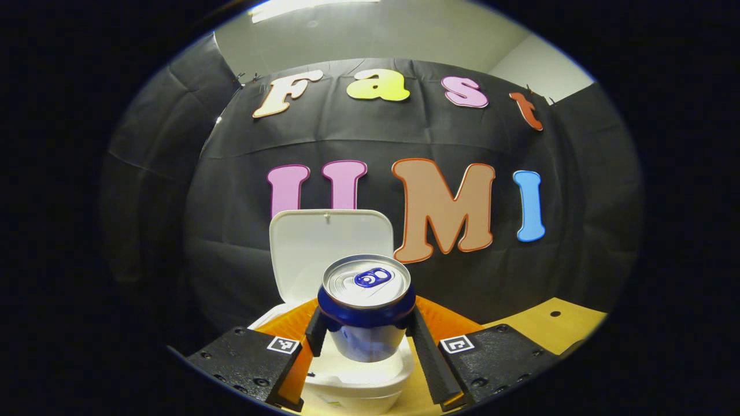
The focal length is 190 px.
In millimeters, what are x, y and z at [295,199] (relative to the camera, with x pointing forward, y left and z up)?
(486, 211, 34)

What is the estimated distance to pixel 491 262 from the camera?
463 millimetres

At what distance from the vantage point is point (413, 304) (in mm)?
102

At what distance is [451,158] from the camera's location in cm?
46.2

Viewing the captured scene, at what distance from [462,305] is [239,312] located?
31.28 inches

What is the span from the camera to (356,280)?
0.106 m

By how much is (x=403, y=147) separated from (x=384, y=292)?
465 mm

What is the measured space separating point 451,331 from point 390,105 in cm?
63.4

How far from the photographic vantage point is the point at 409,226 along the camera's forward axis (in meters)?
0.441

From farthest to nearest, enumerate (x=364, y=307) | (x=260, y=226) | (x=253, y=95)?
(x=253, y=95)
(x=260, y=226)
(x=364, y=307)

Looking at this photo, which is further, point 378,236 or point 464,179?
point 464,179

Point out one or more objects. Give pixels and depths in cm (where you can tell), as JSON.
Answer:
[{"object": "blue pop can", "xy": [366, 306], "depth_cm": 8.8}, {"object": "wooden table", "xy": [549, 326]}, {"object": "white garbage bin", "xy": [358, 384]}]

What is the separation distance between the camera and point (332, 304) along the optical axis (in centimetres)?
9.6

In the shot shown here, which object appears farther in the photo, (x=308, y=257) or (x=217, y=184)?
(x=217, y=184)

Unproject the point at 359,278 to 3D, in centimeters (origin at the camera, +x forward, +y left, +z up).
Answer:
(10.7, 0.7, -4.9)

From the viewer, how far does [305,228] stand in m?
0.247

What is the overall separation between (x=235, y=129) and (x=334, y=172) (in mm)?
521

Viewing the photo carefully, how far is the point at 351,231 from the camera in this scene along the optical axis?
0.825 ft
